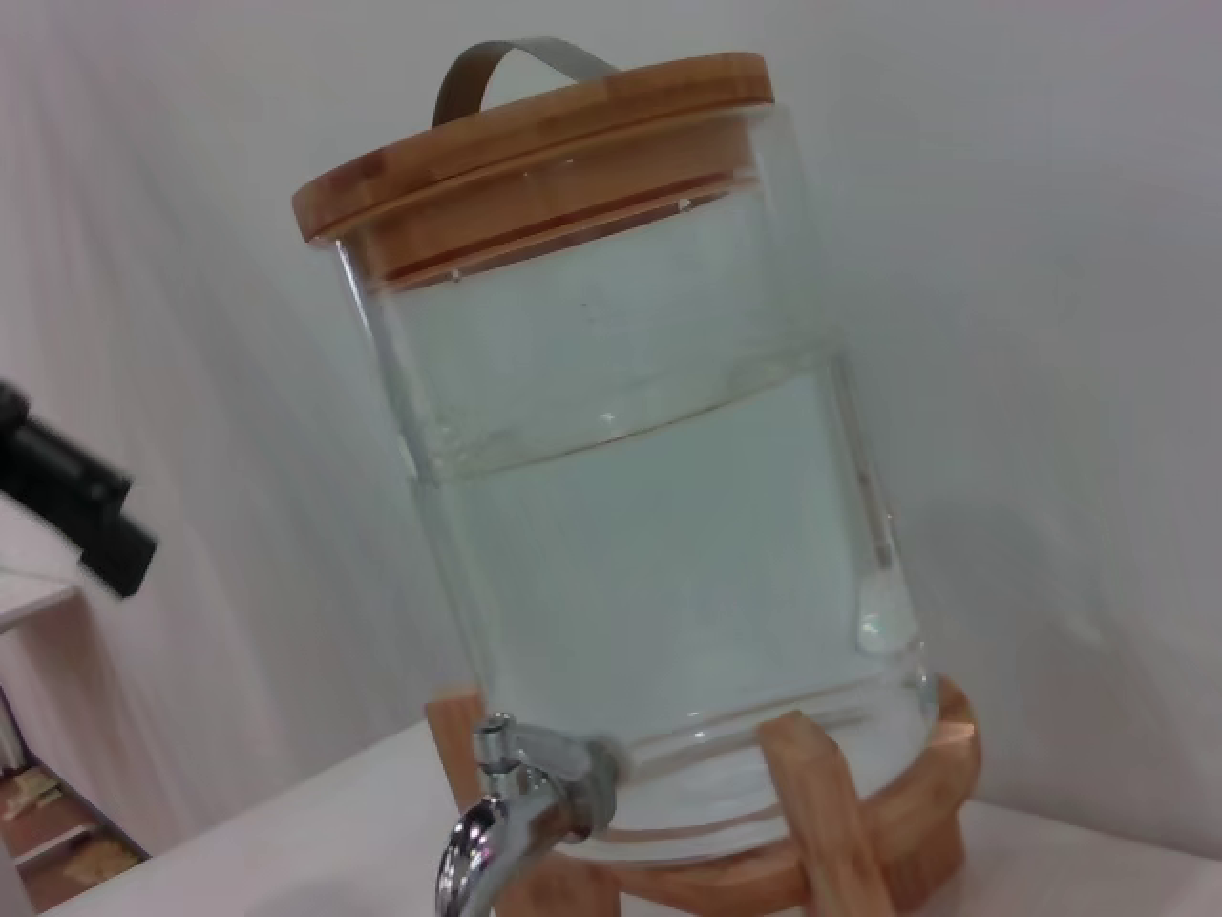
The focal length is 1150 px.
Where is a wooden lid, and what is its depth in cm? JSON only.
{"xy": [482, 144], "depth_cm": 30.1}
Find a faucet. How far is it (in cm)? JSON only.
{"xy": [548, 782], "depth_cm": 34.8}
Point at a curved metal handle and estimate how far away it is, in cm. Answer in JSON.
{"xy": [461, 96], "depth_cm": 36.9}
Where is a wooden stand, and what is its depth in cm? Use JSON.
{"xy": [860, 858], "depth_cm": 31.4}
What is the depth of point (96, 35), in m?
1.030
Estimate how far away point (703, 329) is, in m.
0.331
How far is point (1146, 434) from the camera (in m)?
0.425
